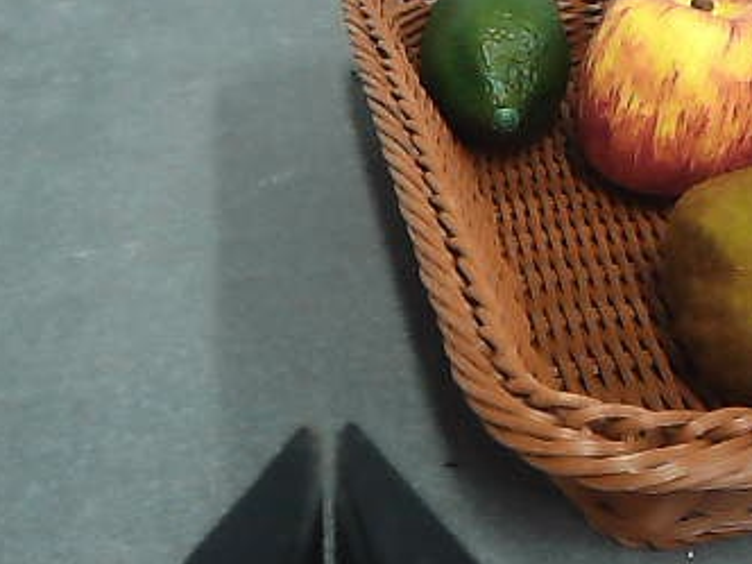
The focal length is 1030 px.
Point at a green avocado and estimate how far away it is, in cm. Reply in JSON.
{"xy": [497, 48], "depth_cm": 36.5}
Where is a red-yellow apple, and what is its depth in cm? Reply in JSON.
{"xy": [691, 60], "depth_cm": 31.5}
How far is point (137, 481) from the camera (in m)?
0.279
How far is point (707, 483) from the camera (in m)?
0.198
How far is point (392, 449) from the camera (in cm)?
28.2
